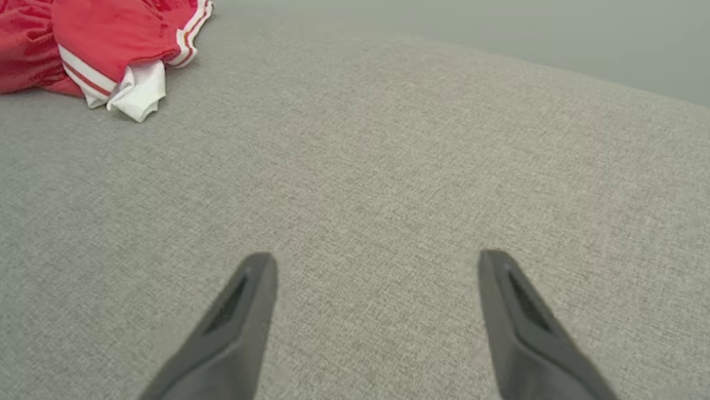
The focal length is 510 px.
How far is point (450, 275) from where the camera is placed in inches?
9.05

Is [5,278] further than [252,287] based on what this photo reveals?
Yes

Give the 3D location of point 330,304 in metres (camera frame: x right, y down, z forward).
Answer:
(-0.011, 0.046, 0.222)

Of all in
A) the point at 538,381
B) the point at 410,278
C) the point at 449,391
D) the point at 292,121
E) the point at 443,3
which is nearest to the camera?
the point at 538,381

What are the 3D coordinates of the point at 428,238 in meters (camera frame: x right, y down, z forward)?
(0.036, 0.019, 0.248)

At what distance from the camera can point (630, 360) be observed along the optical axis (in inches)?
7.60

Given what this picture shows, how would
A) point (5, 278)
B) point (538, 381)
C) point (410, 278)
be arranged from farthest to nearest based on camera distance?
point (5, 278) > point (410, 278) > point (538, 381)

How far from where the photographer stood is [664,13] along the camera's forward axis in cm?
60.1

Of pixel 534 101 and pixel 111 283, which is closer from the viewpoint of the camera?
pixel 111 283

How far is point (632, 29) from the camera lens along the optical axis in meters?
0.628

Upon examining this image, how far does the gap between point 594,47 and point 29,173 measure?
649mm

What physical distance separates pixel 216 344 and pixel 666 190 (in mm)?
271

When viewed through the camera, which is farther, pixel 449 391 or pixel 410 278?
pixel 410 278

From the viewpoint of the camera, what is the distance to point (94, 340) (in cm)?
22.0

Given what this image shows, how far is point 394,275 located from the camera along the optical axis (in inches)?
9.09

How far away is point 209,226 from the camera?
26.4 centimetres

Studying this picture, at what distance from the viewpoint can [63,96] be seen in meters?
0.388

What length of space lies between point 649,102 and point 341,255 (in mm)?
271

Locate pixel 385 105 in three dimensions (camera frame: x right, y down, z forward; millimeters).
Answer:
(21, -64, 350)

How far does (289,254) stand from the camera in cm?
24.5

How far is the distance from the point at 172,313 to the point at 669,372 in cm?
20.6

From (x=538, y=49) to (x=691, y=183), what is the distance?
478 mm

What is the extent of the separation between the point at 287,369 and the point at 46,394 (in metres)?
0.102
